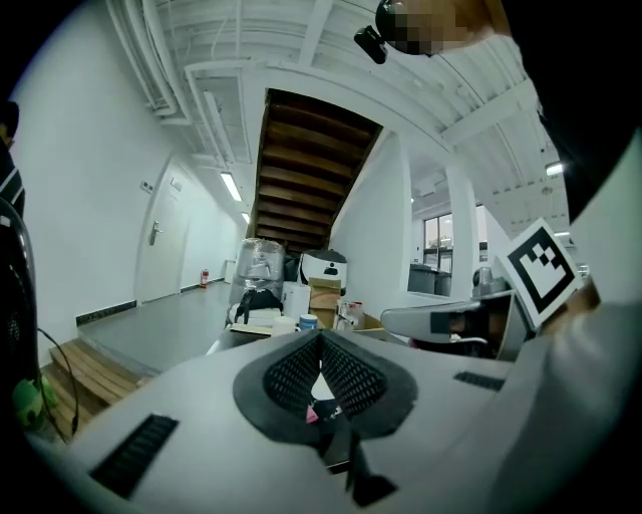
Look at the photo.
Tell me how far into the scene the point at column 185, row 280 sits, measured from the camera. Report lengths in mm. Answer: Somewhere near 2366 mm.
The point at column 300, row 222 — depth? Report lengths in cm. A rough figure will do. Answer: About 256 cm.
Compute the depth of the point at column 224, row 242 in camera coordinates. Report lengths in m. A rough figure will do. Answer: 3.99 m from the camera.
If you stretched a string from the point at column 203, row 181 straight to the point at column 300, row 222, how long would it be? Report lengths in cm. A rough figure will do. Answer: ~219 cm
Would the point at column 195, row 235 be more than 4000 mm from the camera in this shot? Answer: no
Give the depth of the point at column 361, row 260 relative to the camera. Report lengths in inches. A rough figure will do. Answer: 68 in, roughly.
